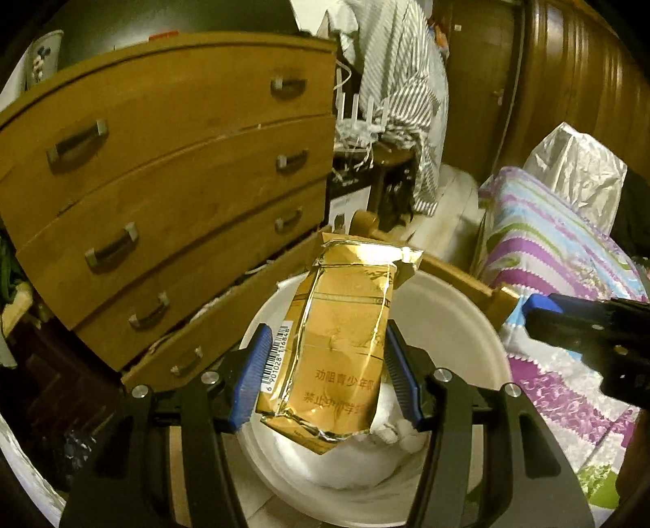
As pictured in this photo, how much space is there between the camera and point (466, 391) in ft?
0.205

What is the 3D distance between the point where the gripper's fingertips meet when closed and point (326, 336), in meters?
0.034

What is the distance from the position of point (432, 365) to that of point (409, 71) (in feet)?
4.211

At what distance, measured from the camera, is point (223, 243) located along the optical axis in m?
0.515

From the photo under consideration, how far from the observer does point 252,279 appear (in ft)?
2.099

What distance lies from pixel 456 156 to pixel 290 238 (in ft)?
7.289

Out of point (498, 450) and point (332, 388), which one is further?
point (332, 388)

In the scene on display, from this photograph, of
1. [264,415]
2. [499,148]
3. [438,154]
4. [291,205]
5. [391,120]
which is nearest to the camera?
[264,415]

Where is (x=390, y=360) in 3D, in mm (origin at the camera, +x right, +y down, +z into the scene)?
(25, 37, 94)

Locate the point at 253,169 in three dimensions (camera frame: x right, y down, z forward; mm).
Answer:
(-155, -206, 475)

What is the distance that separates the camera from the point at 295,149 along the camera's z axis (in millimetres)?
541

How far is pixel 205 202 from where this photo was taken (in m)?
0.417

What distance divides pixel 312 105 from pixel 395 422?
65.8 centimetres

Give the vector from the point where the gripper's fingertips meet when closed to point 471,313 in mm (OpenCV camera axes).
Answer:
(144, 10, 88)

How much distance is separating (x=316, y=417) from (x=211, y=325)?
58.1cm

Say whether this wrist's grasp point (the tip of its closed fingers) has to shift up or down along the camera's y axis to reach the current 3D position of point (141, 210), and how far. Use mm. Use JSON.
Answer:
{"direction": "up", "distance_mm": 130}

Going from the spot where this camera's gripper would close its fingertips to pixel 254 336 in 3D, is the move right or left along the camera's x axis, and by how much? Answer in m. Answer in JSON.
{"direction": "left", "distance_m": 0.030}

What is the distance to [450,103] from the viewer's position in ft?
5.887

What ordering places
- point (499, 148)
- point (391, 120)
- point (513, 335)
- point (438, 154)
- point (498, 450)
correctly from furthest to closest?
point (499, 148) → point (438, 154) → point (391, 120) → point (513, 335) → point (498, 450)

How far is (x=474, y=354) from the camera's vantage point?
0.702 ft

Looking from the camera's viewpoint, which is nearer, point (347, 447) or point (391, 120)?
point (347, 447)

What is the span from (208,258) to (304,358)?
18.81 inches

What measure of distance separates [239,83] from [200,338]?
0.581 meters

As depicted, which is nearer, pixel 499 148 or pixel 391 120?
pixel 391 120

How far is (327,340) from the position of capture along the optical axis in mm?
96

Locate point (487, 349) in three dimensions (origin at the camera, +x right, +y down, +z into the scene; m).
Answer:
(0.155, 0.078, 0.198)

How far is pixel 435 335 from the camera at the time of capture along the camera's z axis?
0.267m
